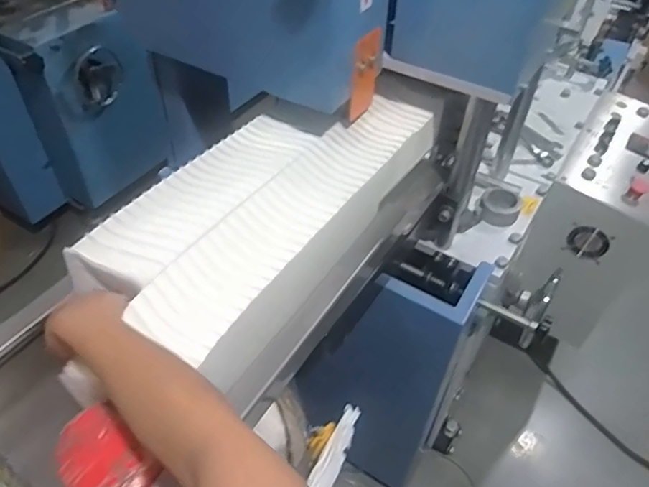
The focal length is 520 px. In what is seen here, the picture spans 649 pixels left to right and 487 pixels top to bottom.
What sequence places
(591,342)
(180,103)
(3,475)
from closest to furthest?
(3,475), (180,103), (591,342)

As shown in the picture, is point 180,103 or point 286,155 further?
point 180,103

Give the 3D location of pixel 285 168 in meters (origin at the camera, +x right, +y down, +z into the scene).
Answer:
(-0.054, -0.104, 0.721)

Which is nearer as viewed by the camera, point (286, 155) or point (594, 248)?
point (286, 155)

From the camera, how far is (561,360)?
184.9 centimetres

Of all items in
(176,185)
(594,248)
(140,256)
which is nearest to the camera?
(140,256)

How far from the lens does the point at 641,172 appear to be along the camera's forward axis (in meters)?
1.178

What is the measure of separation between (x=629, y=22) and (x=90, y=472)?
275.9 centimetres

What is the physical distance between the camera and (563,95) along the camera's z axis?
137.2 cm

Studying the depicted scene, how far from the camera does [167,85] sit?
0.911 m

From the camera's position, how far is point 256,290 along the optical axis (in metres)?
0.564

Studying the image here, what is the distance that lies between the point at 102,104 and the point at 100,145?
0.144 meters

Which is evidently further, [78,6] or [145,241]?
[78,6]

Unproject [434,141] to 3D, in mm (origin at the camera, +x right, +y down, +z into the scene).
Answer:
(190, -176, 896)

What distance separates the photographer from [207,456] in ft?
1.077

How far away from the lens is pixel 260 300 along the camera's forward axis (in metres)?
0.566

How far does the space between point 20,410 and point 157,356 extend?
322 mm

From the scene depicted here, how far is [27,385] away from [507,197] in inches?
33.31

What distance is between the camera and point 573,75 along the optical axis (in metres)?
1.449

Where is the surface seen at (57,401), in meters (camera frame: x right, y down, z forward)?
(-0.304, 0.180, 0.592)

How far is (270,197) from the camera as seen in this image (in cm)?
68.2

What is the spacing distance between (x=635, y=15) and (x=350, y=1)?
2.303m

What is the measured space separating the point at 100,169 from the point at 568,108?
1438 mm
